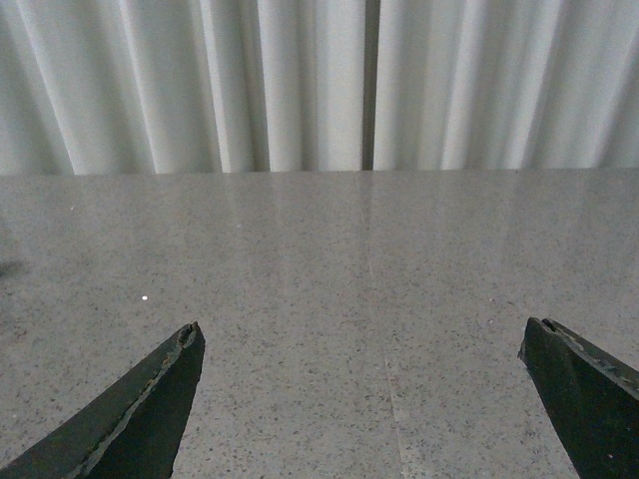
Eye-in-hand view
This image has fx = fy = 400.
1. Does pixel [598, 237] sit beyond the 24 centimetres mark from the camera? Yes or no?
Yes
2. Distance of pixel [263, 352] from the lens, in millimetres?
313 millimetres
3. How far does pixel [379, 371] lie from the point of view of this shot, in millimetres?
295 millimetres
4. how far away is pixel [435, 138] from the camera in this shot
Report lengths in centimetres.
67.0 centimetres
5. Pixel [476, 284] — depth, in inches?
15.2 inches
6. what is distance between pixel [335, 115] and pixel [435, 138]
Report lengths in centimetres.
17.3 centimetres
